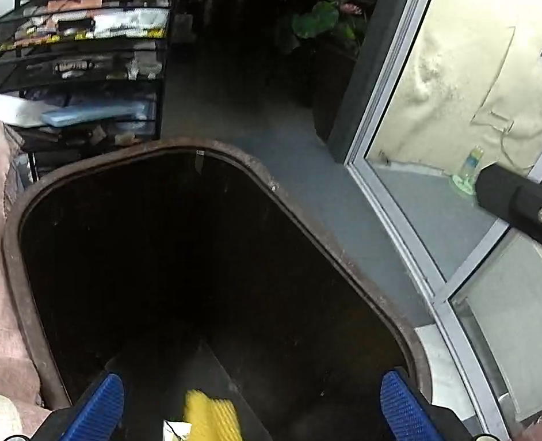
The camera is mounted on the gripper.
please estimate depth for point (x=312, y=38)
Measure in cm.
187 cm
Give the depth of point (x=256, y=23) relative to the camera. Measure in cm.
303 cm
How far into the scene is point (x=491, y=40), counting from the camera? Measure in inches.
51 in
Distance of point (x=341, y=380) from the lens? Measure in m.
0.26 m
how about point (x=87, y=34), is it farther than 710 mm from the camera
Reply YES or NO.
NO
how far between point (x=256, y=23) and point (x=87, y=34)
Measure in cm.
300 cm
